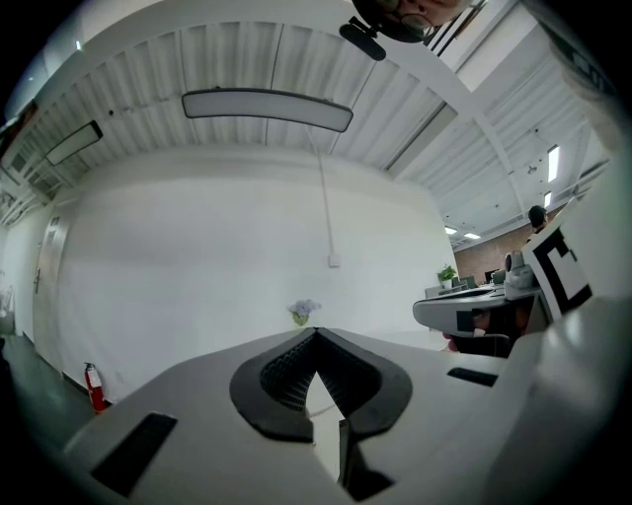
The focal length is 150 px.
1. From the camera's point of view, how much farther is the spot at pixel 438,229 than the spot at pixel 394,150?
A. 0.20 m
B. 0.34 m
B.
2. How far is the spot at pixel 344,207 from me, looking through this camera?
A. 1.34 m
B. 2.42 m
A.
3. Range to the spot at pixel 353,201?
A. 0.53 m
B. 2.29 m
C. 0.86 m
D. 1.40 m
D.
4. Is the spot at pixel 346,317 more than 0.5 m from where the picture was taken?
A. Yes
B. No
A.
5. What's the as-the-crow-flies distance from the spot at pixel 394,150 to the spot at pixel 326,223?
A. 0.66 m
B. 1.33 m
B.
6. How far into the scene is the spot at pixel 311,256, counting from the camera?
A. 1.98 m
B. 1.10 m
B.
7. Guess how far the spot at pixel 326,223 is from the lens.
A. 1.23 m
B. 0.68 m
A.
